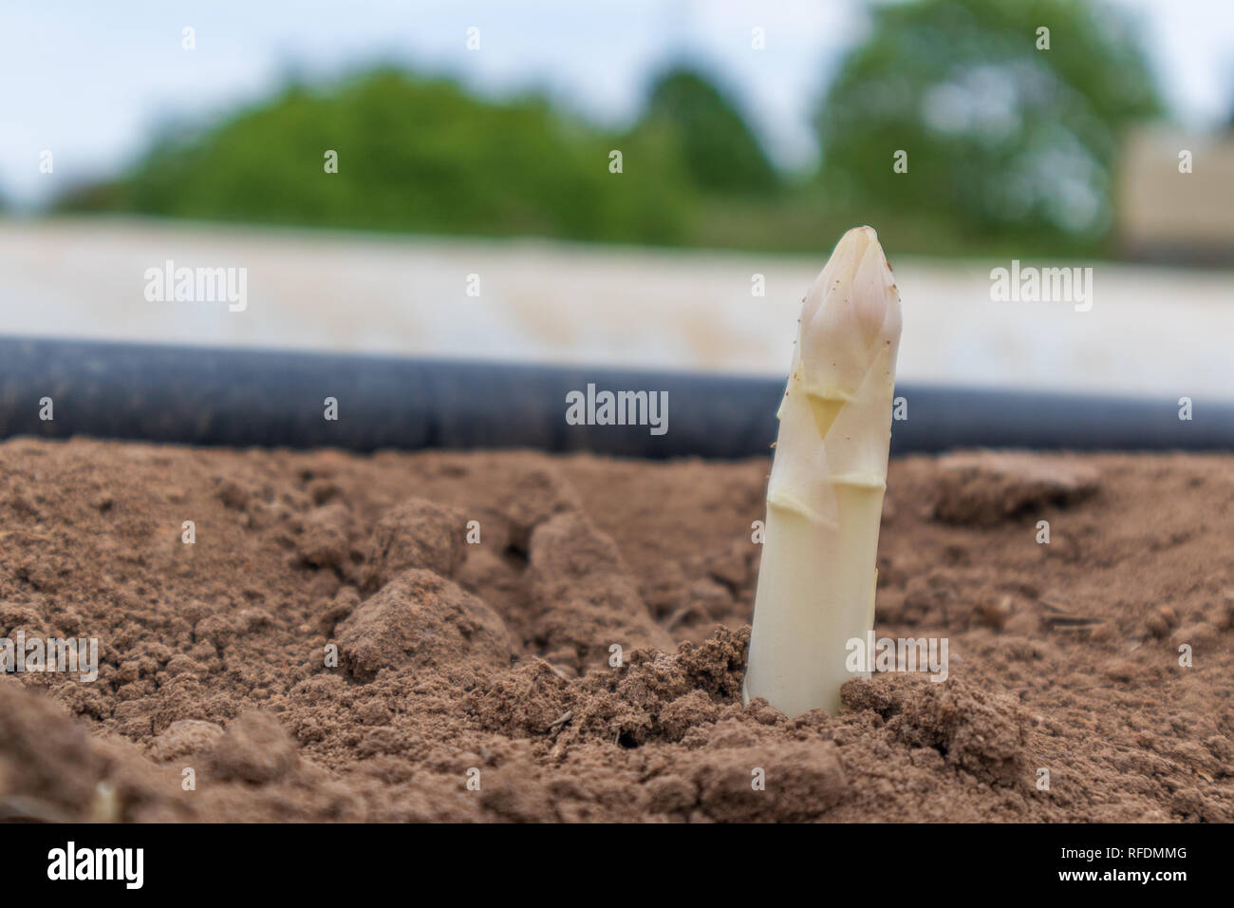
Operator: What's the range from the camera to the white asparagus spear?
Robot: 22.5cm
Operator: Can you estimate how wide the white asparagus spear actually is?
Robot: 1.9cm
